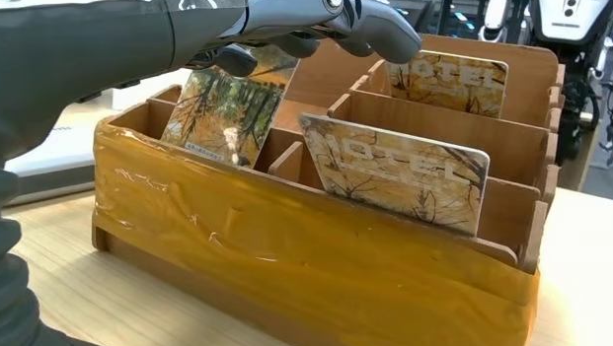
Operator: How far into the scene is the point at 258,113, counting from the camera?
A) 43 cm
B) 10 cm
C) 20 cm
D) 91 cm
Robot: C)
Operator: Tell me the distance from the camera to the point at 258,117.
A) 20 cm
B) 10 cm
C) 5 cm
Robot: A)
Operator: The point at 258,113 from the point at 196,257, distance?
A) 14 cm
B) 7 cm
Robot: B)
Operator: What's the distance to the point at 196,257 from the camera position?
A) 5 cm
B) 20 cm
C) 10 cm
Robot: B)
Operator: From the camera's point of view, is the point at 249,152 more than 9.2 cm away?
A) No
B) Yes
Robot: B)
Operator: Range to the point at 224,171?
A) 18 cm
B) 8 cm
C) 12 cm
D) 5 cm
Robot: A)
